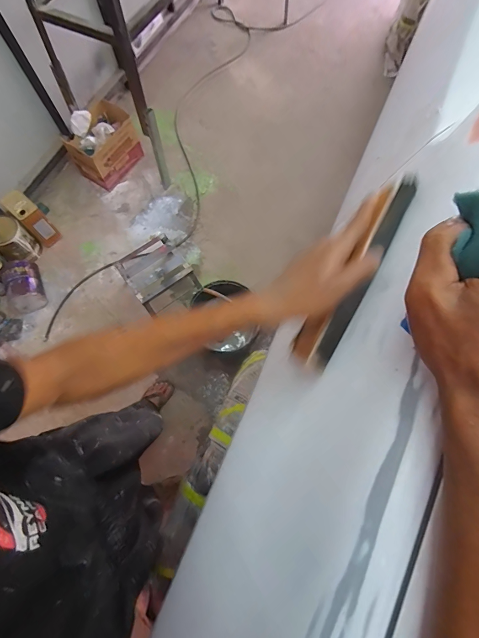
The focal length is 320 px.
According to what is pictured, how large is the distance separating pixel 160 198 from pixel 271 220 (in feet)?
2.11

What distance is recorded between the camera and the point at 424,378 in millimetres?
246

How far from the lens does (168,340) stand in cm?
36.1

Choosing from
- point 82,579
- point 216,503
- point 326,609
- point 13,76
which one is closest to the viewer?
point 326,609

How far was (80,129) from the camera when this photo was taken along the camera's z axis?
170.2 centimetres

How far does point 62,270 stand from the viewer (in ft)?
5.39

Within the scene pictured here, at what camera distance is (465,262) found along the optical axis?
0.625ft

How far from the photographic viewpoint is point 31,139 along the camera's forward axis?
54.77 inches

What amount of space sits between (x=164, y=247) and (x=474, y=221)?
140.5cm

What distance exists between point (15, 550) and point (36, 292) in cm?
152.8

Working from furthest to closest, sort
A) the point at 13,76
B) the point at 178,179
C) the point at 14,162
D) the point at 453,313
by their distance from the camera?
the point at 178,179
the point at 14,162
the point at 13,76
the point at 453,313

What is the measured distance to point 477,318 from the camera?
180 mm

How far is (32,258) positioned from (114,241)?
1.385 ft

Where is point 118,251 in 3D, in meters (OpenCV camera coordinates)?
(-0.652, -0.365, 1.713)

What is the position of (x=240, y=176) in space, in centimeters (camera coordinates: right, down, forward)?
(0.4, -84.8, 189.8)

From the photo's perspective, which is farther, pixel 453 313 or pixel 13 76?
pixel 13 76

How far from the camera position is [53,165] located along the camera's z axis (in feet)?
5.74

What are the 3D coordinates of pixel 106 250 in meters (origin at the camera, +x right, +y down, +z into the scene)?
(-0.714, -0.370, 1.713)

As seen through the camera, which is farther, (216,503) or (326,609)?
(216,503)

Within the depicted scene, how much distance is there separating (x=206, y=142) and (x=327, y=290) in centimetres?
192.2

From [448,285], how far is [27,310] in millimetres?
1801

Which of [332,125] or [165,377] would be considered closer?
[165,377]

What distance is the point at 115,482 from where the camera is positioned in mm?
565
